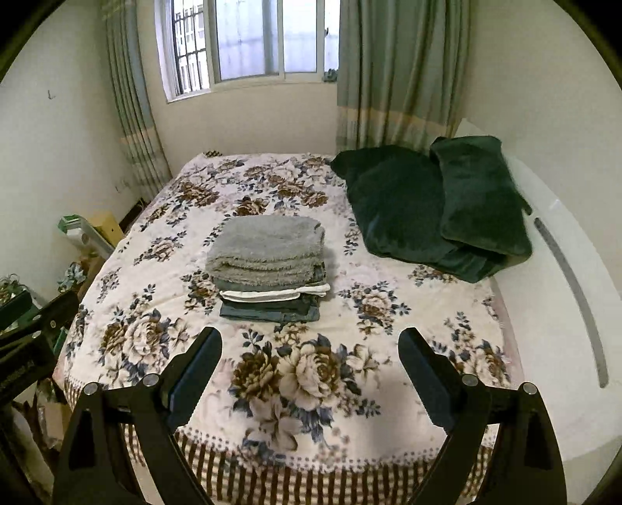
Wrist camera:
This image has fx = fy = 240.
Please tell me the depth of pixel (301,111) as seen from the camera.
141.7 cm

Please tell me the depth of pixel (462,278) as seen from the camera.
82.8 cm

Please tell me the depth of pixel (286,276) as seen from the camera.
61.4 cm

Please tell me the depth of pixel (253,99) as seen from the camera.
137.0 cm

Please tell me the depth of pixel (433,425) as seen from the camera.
50.6 cm

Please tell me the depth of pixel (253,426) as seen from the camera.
51.8 cm

